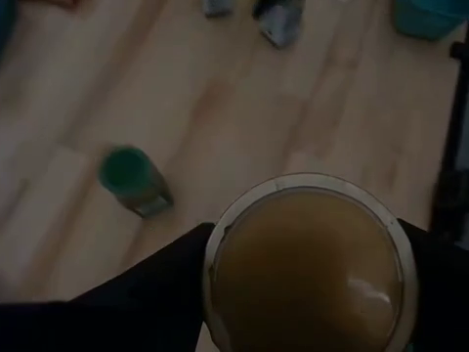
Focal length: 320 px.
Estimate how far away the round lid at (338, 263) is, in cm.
8.7
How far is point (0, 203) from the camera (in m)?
0.36
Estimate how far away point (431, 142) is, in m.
0.44
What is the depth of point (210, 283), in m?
0.09
